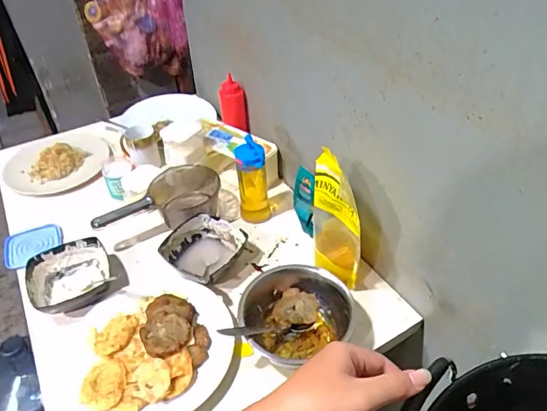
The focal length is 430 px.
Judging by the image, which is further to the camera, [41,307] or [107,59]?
[107,59]

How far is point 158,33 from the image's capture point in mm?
1950

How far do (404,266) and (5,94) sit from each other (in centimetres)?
233.6

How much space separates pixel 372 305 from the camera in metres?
0.79

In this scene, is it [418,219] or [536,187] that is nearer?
[536,187]

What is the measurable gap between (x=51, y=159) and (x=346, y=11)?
2.645ft

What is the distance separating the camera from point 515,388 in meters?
0.42

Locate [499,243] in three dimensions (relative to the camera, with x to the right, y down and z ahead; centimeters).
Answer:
(28.6, 4.9, 54.9)

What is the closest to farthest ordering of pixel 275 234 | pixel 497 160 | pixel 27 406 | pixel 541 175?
pixel 541 175 → pixel 497 160 → pixel 275 234 → pixel 27 406

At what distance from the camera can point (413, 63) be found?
571 millimetres

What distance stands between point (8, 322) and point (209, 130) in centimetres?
117.5

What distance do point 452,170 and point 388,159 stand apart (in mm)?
127

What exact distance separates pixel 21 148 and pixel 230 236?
68.5cm

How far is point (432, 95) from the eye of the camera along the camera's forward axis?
0.56 meters

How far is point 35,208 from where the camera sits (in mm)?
1023

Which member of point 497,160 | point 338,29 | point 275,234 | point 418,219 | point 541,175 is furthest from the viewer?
point 275,234

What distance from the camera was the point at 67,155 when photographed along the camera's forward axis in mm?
1107

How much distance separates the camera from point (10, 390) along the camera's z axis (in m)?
1.04

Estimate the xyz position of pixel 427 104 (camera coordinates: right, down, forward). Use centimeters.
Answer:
(20.4, -13.4, 57.5)

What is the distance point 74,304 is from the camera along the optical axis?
749 millimetres

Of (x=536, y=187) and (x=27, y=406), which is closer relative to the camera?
(x=536, y=187)

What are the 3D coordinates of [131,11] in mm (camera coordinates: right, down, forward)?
(-605, -828, 1853)

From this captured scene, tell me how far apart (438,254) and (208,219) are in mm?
446
